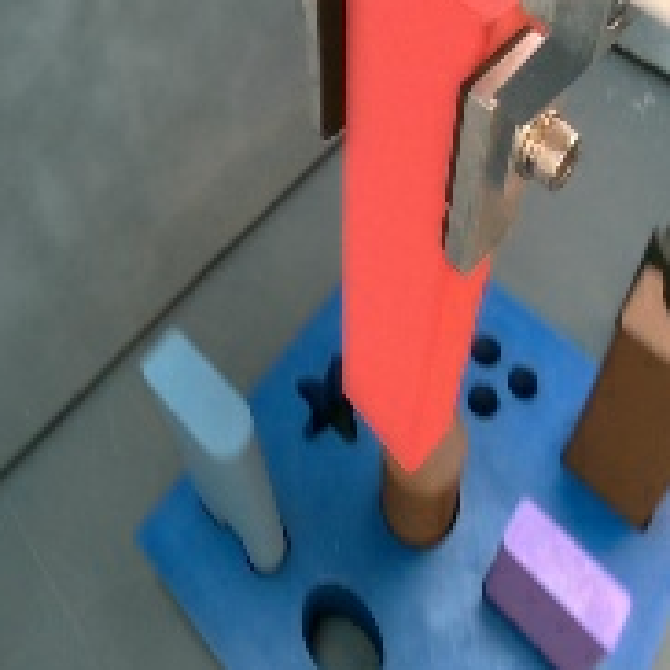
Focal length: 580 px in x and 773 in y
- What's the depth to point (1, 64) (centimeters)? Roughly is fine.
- 37 centimeters.
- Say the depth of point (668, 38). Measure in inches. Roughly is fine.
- 20 inches.
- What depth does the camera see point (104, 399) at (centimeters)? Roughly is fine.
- 41 centimeters.
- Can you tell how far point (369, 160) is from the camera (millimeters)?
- 162 millimeters.
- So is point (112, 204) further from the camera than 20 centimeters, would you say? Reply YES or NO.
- YES.
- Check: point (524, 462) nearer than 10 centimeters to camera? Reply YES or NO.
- NO.
